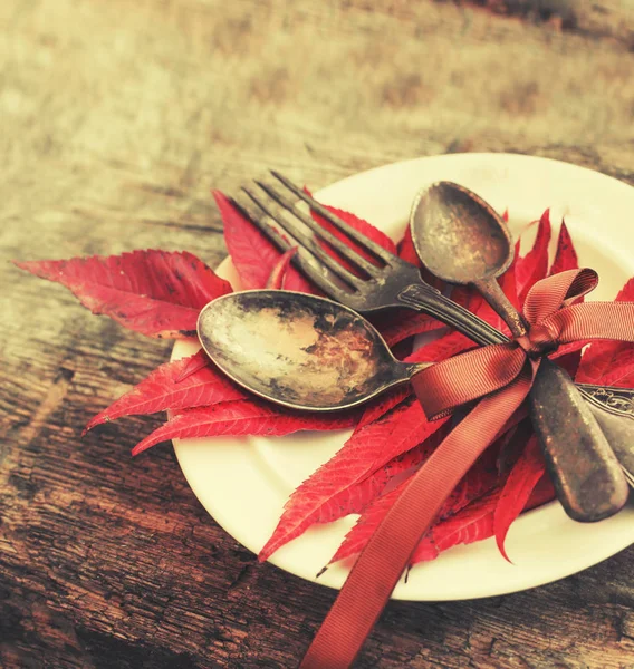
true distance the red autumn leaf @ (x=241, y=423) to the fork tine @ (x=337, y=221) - 88 mm
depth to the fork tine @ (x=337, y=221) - 361 mm
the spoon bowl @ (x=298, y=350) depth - 332 mm
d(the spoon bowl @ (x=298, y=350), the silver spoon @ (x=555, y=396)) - 87 mm
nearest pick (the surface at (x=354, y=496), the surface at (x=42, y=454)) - The surface at (x=354, y=496)
